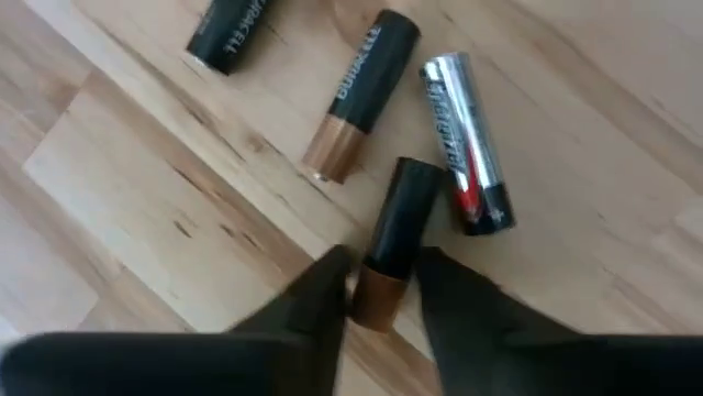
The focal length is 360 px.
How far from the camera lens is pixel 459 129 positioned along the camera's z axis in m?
0.079

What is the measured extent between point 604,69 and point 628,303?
0.191 ft

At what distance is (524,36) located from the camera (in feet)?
0.284

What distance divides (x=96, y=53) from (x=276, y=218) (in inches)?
2.56

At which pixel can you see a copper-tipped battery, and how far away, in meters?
(390, 241), 0.084 meters

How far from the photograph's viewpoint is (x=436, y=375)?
0.096 m

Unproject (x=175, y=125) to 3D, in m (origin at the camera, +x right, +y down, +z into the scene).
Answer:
(-0.047, -0.020, 0.093)

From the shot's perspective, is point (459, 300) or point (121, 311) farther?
point (121, 311)

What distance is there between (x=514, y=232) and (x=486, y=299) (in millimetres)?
27

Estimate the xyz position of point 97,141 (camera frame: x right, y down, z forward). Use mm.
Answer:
(-69, -16, 94)

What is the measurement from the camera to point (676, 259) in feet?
0.286

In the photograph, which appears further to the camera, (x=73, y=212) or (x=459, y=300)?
(x=73, y=212)

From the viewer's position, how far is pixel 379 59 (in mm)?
80

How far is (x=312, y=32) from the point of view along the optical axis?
9.0cm

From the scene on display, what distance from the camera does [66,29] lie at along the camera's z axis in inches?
3.68

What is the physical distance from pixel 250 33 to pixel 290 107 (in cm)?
2.1

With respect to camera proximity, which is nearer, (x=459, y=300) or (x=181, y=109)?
(x=459, y=300)

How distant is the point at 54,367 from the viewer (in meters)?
0.036
